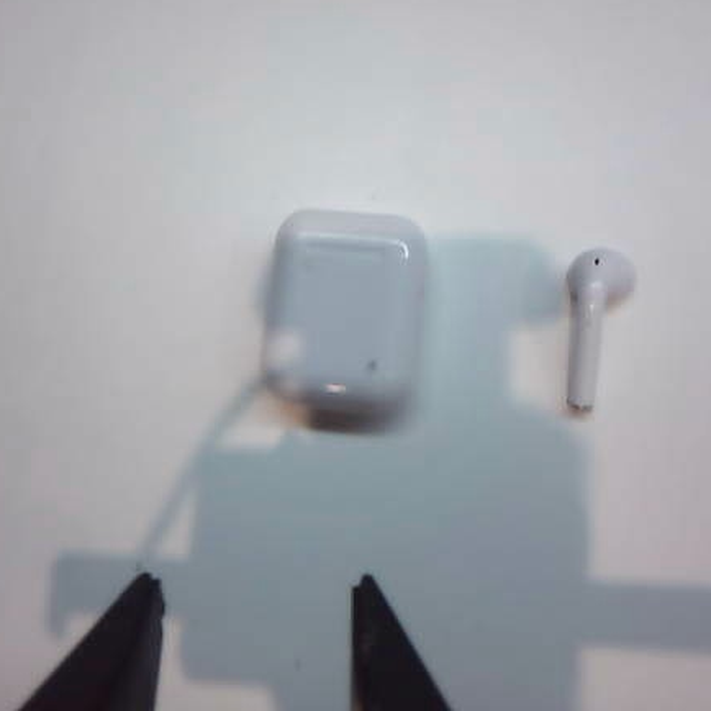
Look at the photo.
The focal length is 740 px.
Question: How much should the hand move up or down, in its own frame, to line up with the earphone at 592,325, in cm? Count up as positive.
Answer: -2.9

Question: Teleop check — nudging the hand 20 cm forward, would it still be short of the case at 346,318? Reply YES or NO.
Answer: NO

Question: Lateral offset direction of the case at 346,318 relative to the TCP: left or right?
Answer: right

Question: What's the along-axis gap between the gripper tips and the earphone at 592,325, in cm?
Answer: 11.5

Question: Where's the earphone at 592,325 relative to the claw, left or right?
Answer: right

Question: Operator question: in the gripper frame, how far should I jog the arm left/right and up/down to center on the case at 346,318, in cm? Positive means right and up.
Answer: 1.1, -2.5

